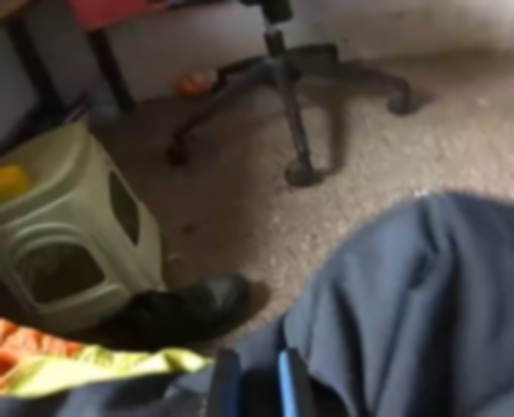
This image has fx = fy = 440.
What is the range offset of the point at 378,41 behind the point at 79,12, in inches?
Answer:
Something like 6.9 in.
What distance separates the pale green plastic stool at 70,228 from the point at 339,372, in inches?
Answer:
About 23.5 in, straight-line.
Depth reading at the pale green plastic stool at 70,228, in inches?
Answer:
Around 24.7 in.
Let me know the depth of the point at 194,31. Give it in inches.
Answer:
It's 53.2 in away.
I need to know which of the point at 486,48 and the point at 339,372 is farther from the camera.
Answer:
The point at 486,48 is farther.
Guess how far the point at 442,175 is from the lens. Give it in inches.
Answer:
The point at 442,175 sits about 35.1 in away.
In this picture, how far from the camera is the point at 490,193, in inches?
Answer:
Maybe 32.2 in.
